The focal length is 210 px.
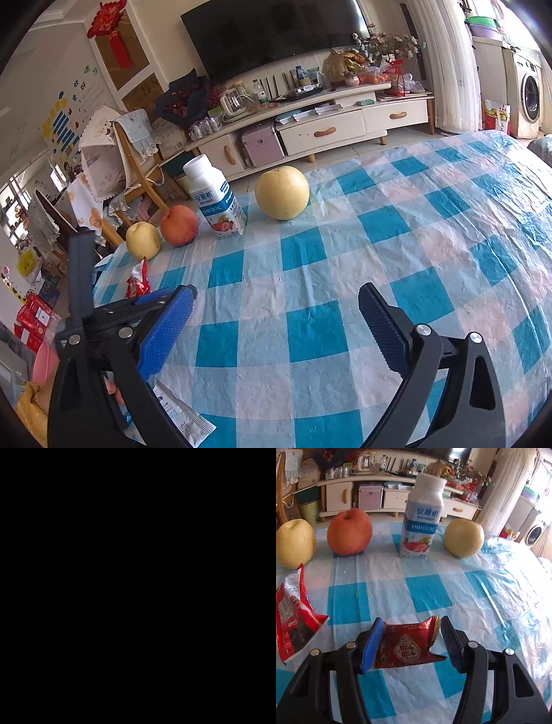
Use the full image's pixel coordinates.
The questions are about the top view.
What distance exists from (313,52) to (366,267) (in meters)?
1.61

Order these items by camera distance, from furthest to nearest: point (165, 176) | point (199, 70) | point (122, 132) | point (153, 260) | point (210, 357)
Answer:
1. point (165, 176)
2. point (199, 70)
3. point (122, 132)
4. point (153, 260)
5. point (210, 357)

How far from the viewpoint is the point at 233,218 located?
0.32 meters

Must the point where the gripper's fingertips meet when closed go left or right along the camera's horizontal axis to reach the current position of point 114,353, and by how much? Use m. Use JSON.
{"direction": "left", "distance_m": 0.059}

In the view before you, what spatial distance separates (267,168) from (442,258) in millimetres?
1308

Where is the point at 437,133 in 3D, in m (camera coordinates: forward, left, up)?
(1.164, -1.220, 0.725)

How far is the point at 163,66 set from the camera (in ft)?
3.65

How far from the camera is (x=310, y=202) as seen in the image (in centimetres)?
33.8

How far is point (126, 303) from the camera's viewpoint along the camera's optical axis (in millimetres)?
200

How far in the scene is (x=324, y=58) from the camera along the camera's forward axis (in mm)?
1156

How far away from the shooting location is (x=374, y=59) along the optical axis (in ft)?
3.35

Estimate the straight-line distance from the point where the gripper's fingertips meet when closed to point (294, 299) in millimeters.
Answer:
103

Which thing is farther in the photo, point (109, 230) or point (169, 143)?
point (169, 143)

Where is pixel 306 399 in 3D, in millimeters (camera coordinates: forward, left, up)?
(138, -25, -148)

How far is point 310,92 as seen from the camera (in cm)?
114.9

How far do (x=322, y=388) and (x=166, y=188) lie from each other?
6.462ft

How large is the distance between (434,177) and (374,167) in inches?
4.45

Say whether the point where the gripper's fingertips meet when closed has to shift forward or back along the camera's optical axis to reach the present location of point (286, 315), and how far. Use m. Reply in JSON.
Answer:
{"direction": "forward", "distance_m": 0.082}

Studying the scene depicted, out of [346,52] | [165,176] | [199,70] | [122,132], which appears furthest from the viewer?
[165,176]

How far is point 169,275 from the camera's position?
1.087 feet

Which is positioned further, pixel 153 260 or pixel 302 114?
pixel 302 114

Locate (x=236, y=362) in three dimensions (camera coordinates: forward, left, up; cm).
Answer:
(18.6, 4.3, -14.0)

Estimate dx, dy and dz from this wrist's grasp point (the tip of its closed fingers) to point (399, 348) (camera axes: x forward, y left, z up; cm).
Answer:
(-6.6, -4.6, -1.0)

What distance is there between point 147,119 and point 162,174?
471 millimetres

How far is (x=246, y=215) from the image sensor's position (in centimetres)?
37.6

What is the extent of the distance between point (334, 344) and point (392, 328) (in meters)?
0.12

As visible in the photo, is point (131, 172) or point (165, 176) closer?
point (131, 172)
